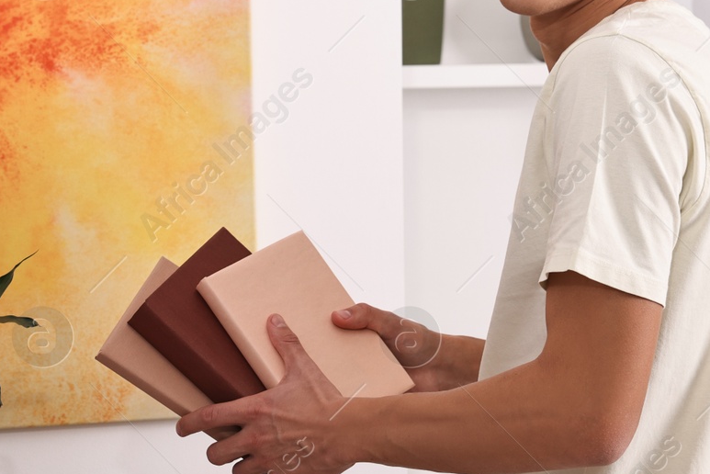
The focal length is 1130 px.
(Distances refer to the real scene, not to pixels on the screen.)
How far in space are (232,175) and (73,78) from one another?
277mm

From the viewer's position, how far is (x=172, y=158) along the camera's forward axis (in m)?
1.65

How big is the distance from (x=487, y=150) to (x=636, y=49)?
1.20 metres

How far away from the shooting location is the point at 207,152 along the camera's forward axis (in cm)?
166

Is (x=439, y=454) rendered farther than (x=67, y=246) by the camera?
No

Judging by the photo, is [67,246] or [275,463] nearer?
[275,463]

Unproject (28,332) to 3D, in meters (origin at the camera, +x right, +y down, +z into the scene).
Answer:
(-0.48, 0.14, 1.63)

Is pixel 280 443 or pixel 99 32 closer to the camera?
pixel 280 443

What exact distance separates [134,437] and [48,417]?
0.44 feet

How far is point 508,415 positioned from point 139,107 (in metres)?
0.92

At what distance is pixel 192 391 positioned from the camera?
1080mm

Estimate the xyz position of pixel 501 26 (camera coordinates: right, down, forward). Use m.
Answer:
(0.26, -0.38, 2.05)

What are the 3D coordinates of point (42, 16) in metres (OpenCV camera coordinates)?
(-0.45, -0.32, 1.59)

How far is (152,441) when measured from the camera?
1702 millimetres

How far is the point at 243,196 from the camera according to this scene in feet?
5.53

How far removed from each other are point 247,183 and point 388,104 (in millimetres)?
252

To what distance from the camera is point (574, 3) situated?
3.45 feet

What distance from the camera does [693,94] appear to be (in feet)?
2.89

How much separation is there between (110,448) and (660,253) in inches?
41.5

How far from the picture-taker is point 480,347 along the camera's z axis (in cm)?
131

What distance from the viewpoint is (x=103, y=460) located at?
168 cm
